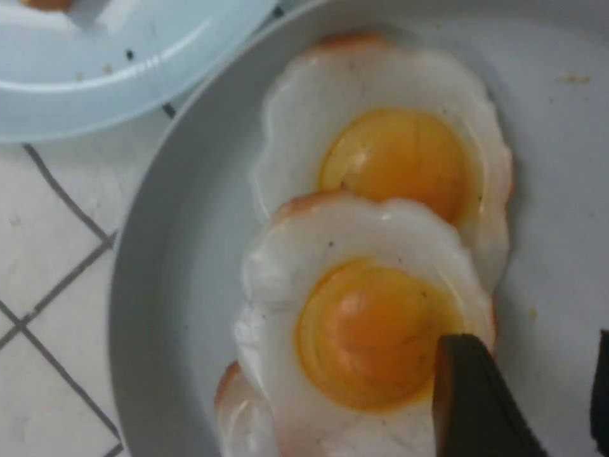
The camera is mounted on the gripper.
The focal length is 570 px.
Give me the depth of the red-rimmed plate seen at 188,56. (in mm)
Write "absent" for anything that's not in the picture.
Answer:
absent
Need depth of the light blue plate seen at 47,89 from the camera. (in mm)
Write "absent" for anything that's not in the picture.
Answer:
Roughly 169 mm.
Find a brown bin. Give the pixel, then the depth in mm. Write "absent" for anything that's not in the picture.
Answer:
absent
